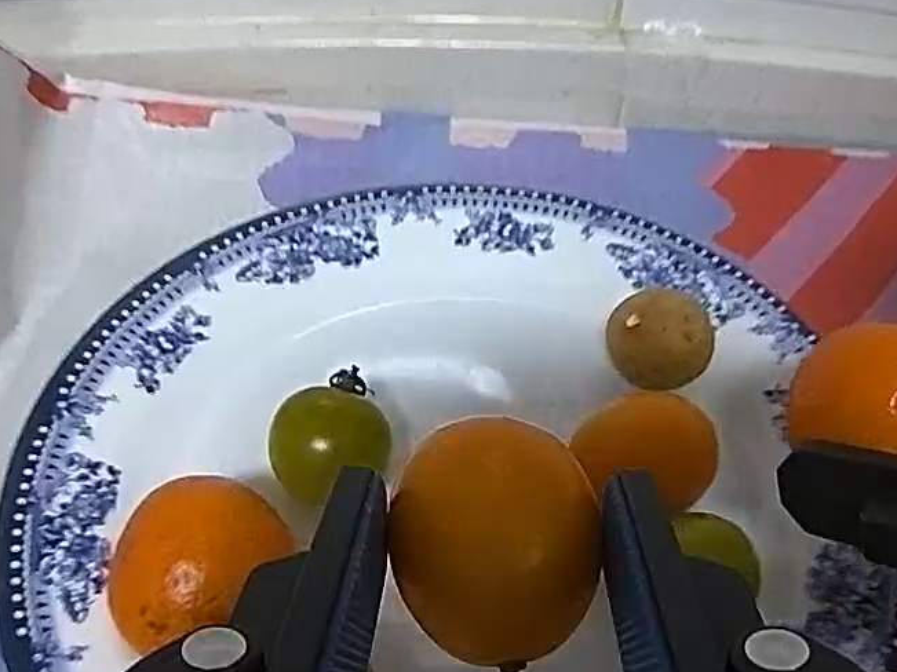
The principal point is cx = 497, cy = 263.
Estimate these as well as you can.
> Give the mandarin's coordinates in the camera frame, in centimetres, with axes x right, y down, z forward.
(7.2, 2.1, 14.0)
